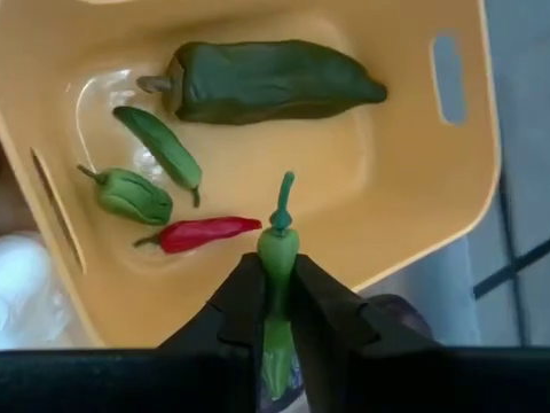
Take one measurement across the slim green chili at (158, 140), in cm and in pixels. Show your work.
Physical size ~ 5.4 cm
Edge pixels: (127, 106), (199, 185)
Size in the image = sqrt((199 - 127)**2 + (185 - 106)**2) = 107 px
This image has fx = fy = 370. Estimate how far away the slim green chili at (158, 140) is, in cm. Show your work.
Depth = focal length * physical size / size in the image = 370 * 5.4 / 107 = 18.7 cm
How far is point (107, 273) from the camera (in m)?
0.168
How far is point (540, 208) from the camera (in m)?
1.695
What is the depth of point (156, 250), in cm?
20.2
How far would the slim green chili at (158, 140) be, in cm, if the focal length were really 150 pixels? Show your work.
Depth = focal length * physical size / size in the image = 150 * 5.4 / 107 = 7.6 cm
